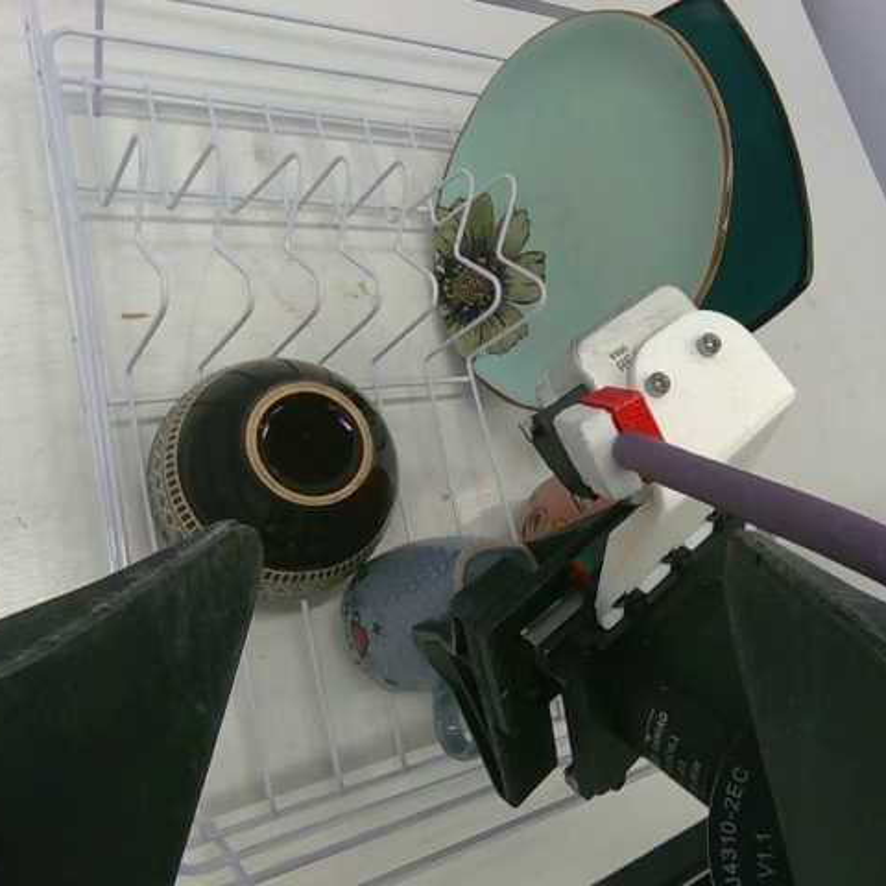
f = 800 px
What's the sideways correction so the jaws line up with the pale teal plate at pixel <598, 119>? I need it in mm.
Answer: Right: 43 mm
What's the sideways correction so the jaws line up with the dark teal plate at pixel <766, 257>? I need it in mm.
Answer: Right: 119 mm
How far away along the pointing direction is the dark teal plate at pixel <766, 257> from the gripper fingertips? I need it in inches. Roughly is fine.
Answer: 9 in
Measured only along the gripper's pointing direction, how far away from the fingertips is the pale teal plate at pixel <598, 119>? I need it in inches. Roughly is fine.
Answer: 12 in
